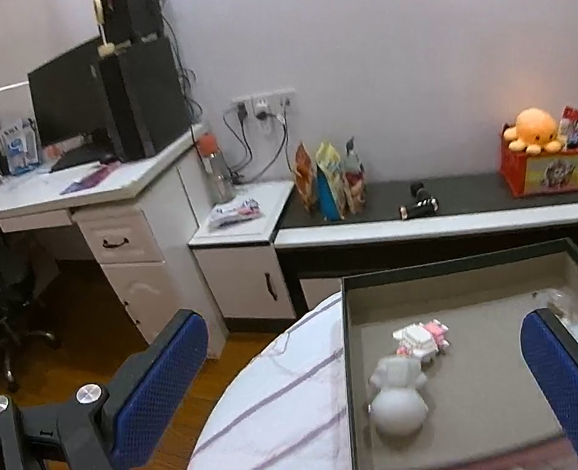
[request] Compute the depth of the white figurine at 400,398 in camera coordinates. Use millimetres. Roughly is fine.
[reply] 284 mm
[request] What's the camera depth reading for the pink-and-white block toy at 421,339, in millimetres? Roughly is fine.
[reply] 340 mm
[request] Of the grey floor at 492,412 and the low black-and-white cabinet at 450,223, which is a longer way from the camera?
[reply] the low black-and-white cabinet
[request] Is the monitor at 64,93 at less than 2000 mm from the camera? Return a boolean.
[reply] true
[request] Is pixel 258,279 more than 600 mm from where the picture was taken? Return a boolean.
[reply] true
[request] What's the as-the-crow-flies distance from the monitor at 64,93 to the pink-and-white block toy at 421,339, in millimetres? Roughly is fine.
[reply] 1569 mm
